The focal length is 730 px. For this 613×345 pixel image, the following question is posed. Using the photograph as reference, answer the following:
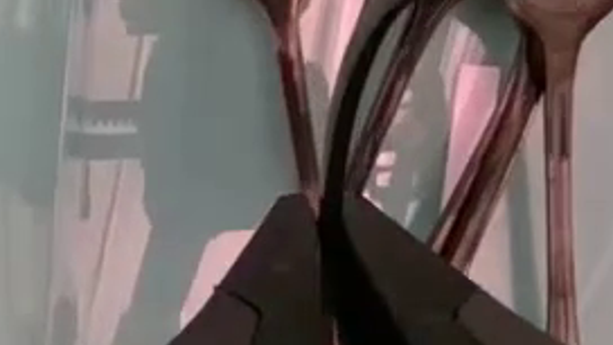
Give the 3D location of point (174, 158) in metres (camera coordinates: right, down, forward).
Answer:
(-0.029, -0.003, 0.160)

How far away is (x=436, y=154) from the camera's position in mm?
164

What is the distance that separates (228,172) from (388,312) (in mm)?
92

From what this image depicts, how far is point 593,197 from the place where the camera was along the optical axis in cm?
17.6

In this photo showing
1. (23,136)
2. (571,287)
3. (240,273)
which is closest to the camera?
(240,273)

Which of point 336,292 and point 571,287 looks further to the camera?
point 571,287

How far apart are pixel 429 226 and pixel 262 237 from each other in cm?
8.0

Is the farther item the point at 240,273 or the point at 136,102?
the point at 136,102

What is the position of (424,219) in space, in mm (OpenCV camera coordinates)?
(26, 10, 166)

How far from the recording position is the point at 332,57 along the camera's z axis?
0.16m

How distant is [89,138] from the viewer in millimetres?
157

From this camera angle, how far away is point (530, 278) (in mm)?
176

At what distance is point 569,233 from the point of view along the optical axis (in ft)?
0.57

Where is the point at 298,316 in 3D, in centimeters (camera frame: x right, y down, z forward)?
(-0.1, 1.4, 7.3)

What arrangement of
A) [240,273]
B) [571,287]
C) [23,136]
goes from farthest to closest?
[571,287], [23,136], [240,273]

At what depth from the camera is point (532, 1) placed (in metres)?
0.15

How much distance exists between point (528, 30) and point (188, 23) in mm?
71

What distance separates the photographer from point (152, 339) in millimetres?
167

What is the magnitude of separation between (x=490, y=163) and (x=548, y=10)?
35 mm

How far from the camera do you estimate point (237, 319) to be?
2.83 inches

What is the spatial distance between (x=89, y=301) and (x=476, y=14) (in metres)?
0.11

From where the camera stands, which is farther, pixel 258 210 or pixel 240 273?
pixel 258 210

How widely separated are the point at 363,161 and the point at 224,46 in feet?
0.13
